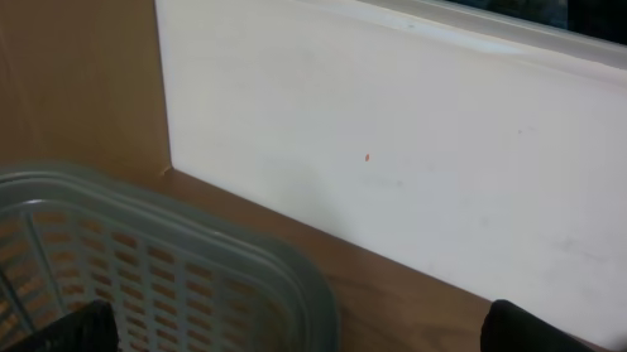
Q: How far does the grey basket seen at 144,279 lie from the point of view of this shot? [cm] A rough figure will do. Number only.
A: 34
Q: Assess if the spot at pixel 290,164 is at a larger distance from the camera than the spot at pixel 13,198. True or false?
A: true
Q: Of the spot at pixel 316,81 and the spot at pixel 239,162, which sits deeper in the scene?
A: spot at pixel 239,162
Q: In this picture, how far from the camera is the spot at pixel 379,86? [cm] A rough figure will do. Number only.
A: 51
